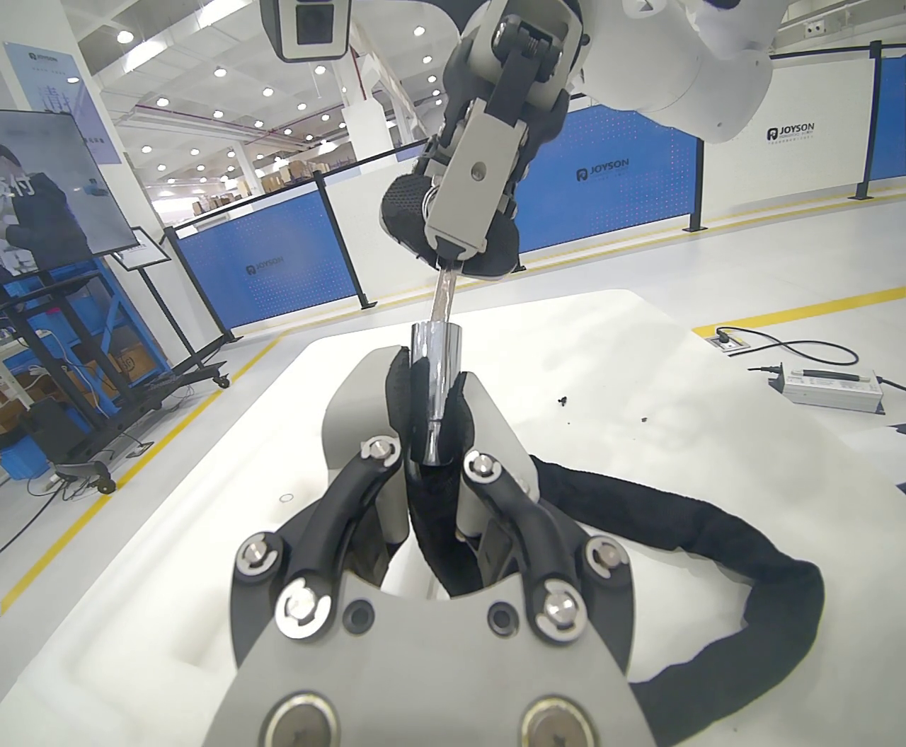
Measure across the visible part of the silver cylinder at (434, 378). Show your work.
Real size ≈ 5.0 cm
Edge pixels: (432, 465), (436, 321)
Size in the image = √((436 - 432)² + (465 - 321)²) = 144 px
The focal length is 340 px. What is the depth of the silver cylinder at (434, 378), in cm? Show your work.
Depth = focal length × real size / size in the image = 340 × 5.0 / 144 = 11.8 cm
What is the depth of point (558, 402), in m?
0.344
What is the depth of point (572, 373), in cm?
38.5
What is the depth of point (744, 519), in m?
0.195
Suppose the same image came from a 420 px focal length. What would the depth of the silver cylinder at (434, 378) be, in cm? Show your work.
Depth = focal length × real size / size in the image = 420 × 5.0 / 144 = 14.6 cm
